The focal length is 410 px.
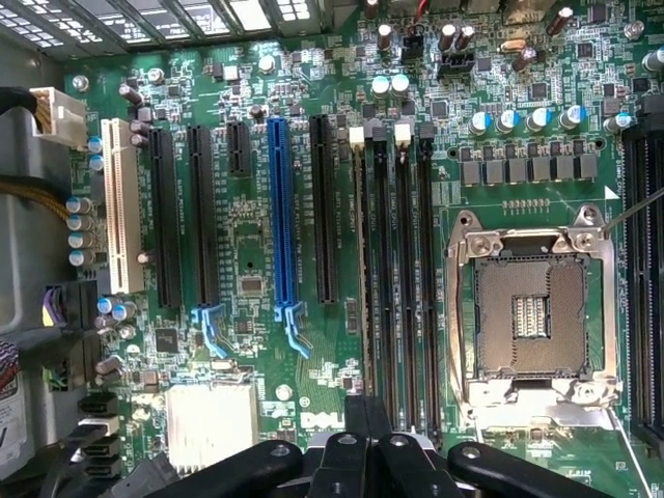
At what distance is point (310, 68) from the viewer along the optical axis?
20.2 cm

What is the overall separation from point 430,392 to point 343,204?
102 millimetres

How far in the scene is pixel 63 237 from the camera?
0.216 metres

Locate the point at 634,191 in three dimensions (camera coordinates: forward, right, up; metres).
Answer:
(0.184, 0.139, 0.029)

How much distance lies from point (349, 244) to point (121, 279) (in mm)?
114

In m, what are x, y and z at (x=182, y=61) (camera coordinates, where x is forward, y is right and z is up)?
(0.209, -0.077, 0.099)

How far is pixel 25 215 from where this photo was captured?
196 millimetres

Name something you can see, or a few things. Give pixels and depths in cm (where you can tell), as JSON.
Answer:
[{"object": "CPU socket", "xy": [534, 311], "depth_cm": 19.4}, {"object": "ram", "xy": [362, 258]}]

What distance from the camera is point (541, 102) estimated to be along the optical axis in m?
0.191

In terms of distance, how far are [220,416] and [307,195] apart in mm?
120

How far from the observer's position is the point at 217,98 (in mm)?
208

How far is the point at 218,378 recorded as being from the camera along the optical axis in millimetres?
213

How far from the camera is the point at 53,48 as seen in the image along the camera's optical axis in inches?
7.97

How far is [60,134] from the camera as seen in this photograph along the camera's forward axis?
196mm

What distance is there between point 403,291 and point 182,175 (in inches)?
5.00
